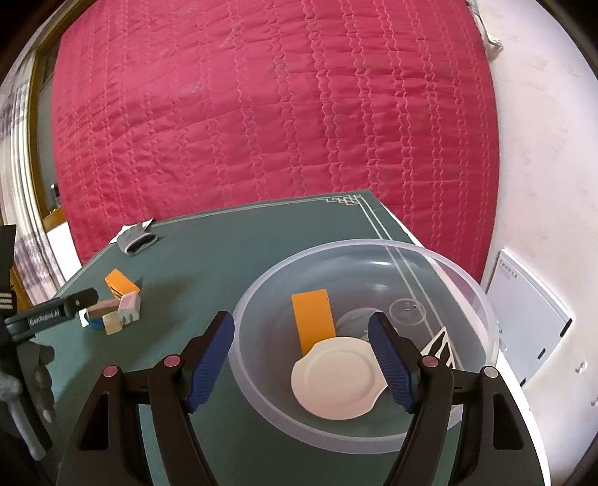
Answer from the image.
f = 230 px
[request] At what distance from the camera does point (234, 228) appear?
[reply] approx. 45.1 centimeters
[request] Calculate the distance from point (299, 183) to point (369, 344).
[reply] approx. 49.2 centimeters
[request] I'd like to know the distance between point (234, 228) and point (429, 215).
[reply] approx. 53.0 centimeters
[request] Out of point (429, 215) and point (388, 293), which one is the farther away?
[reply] point (429, 215)
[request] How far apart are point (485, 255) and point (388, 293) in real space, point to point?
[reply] approx. 73.2 centimeters
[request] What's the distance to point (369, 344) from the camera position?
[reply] approx. 15.4 centimeters
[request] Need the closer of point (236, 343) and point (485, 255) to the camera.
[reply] point (236, 343)
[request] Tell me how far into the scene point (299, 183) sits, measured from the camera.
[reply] approx. 57.8 centimeters
